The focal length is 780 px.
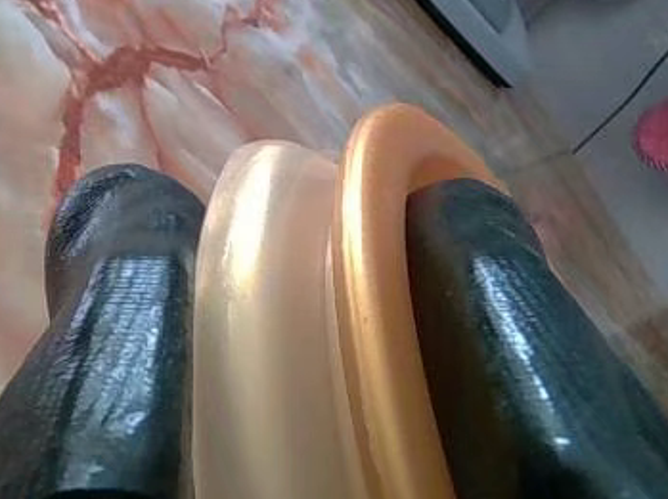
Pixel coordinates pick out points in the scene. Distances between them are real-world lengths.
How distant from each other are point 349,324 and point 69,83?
0.210 meters

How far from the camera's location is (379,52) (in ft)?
1.799

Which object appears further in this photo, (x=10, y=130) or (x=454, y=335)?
(x=10, y=130)

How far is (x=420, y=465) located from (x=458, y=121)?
569 mm

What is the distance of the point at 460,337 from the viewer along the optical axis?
73 mm

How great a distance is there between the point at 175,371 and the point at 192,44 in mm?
291

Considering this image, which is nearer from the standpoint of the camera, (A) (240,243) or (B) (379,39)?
(A) (240,243)

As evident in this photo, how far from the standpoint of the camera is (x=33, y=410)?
0.062 m

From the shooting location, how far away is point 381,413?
2.75 inches

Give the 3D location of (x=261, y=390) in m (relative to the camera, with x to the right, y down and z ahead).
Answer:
(-0.007, 0.013, 0.070)

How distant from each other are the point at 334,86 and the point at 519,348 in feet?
1.270

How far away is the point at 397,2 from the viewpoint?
678 mm

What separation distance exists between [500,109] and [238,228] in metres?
0.716

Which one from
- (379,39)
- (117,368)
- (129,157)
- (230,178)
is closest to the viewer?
(117,368)

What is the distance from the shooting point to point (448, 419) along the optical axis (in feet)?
0.237

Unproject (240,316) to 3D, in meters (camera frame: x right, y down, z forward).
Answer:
(-0.009, 0.006, 0.073)

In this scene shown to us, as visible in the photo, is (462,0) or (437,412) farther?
(462,0)

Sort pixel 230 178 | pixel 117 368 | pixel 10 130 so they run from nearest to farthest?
pixel 117 368 → pixel 230 178 → pixel 10 130

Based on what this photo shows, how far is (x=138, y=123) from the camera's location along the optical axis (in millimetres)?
273

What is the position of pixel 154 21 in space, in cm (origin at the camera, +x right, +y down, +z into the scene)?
(-7.6, -9.7, 32.0)

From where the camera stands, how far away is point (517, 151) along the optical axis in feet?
2.352

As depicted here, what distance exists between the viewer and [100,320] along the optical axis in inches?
2.68

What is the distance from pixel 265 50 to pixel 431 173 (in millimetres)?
309
